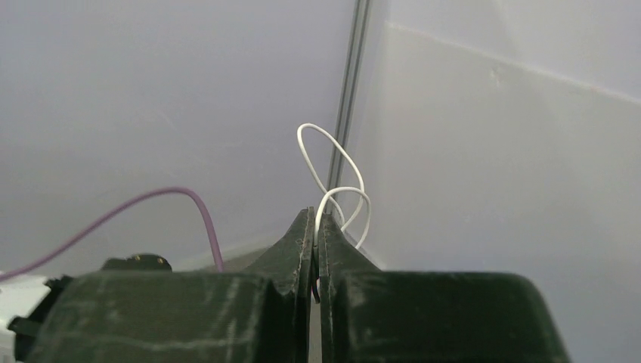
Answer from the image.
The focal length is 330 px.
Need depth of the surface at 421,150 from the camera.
roughly 71.4 cm
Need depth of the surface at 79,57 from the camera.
roughly 55.0 cm
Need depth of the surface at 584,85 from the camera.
roughly 45.0 cm
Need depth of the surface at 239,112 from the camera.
roughly 75.2 cm
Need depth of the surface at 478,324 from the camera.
roughly 3.1 cm
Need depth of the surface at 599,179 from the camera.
roughly 45.5 cm
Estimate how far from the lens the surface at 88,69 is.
roughly 56.4 cm
